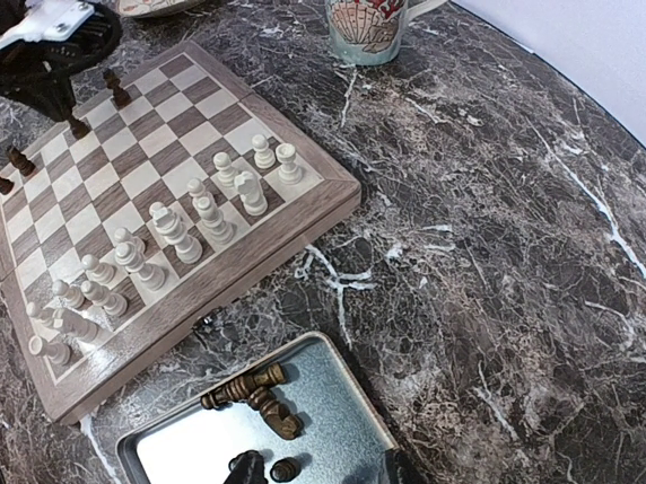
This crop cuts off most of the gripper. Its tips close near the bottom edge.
| delta to the metal tray at (x=175, y=459) (gripper frame) (inches) | 4 to the left, 5 down, 3 forward |
| forward reach from the jaw tips to the chessboard at (x=95, y=185) (inches) | 9 |
| claw alignment to the chessboard at (x=95, y=185) (inches) | 8 to the left, 1 up |
| TCP correction for the mug at (x=366, y=27) (inches) | 2 to the right, 6 up |
